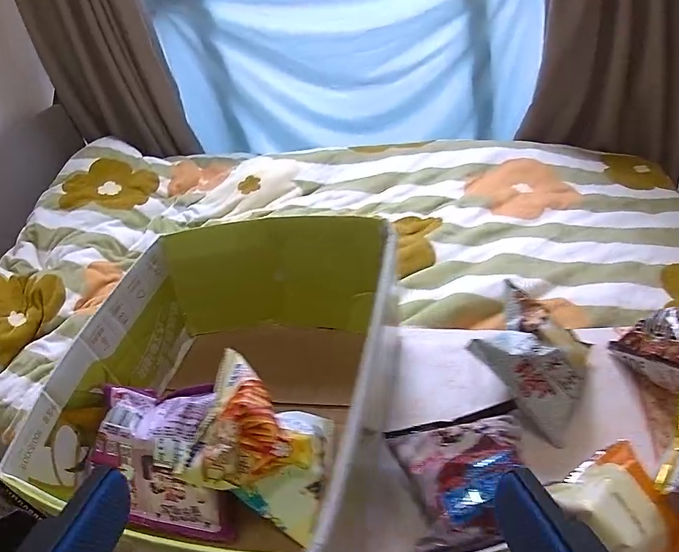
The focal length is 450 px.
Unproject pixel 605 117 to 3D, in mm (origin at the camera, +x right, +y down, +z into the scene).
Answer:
(772, -488, 1089)

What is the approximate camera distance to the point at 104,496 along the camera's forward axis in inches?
3.18

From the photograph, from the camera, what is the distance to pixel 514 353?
309 mm

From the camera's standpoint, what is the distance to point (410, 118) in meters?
1.386

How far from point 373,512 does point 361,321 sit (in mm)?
181

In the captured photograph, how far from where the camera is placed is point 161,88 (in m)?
1.298

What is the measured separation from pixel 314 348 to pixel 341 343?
2.6 centimetres

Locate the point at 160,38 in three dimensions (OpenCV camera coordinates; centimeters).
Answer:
(-57.8, -83.3, 129.2)

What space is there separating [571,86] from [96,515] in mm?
1357

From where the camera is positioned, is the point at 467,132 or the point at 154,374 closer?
the point at 154,374

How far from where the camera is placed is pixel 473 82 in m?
1.292

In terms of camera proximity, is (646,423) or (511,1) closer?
(646,423)

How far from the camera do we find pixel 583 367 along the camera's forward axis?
0.309 metres

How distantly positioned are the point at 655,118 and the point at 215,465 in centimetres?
141.1

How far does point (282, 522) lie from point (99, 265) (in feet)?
2.698

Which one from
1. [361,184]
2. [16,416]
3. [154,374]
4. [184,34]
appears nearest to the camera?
[154,374]

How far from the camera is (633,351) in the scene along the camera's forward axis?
0.335 meters

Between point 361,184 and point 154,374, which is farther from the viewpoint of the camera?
point 361,184

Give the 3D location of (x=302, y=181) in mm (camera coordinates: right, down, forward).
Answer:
(-88, -236, 1098)

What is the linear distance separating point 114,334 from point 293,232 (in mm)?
183

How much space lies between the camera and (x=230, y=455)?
0.828 ft

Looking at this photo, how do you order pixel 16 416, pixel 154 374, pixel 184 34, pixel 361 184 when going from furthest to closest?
pixel 184 34, pixel 361 184, pixel 16 416, pixel 154 374

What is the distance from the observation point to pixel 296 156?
118.0 cm
